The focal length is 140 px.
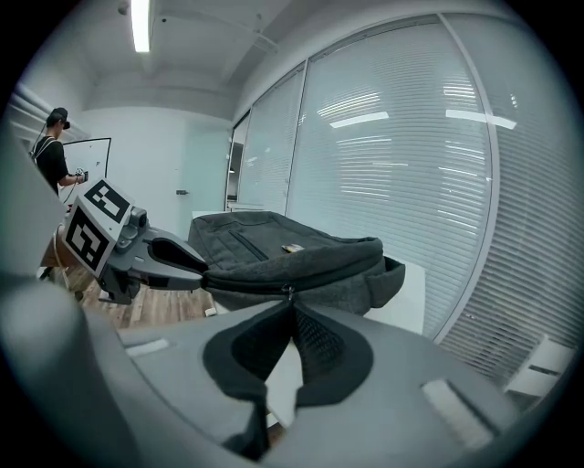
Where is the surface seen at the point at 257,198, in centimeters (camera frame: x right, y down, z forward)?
(-37.6, -35.8, 134.1)

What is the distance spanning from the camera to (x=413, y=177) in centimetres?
42.6

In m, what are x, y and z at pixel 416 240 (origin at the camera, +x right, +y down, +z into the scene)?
(0.478, 0.026, 0.440)

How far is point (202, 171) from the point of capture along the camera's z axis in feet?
6.693

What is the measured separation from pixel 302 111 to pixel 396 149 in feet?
2.518

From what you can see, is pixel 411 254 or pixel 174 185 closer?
pixel 411 254

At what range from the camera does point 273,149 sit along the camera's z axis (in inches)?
43.81

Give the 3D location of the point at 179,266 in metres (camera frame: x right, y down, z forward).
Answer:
(-0.156, 0.043, 0.152)

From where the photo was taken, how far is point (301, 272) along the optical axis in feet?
0.432

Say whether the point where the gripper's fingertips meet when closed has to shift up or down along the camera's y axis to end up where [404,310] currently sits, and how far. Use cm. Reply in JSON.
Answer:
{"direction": "down", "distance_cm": 9.6}

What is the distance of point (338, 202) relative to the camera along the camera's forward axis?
2.315 feet

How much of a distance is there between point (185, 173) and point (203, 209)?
0.721 m

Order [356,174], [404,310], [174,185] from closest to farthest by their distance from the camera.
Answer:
[404,310]
[356,174]
[174,185]

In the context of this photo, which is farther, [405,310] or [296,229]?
[296,229]

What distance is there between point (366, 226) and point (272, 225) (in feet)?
1.436

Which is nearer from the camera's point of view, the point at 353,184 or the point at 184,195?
the point at 353,184

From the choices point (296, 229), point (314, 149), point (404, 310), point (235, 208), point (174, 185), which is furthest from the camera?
point (174, 185)

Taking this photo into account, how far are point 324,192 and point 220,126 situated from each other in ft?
8.626

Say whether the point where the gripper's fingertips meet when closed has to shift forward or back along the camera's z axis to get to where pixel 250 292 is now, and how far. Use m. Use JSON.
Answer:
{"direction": "forward", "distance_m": 0.030}

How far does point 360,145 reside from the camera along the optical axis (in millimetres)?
574

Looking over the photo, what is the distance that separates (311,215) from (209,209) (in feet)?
7.372

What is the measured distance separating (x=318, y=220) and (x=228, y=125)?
2716 millimetres

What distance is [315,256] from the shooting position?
13.4 centimetres

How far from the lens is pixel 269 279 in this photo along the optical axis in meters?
0.133

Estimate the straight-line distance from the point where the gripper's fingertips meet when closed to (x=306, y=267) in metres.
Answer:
0.038

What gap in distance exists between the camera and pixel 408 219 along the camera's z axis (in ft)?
1.512

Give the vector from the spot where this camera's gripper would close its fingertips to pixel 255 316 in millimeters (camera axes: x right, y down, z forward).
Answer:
(-18, -2, -30)
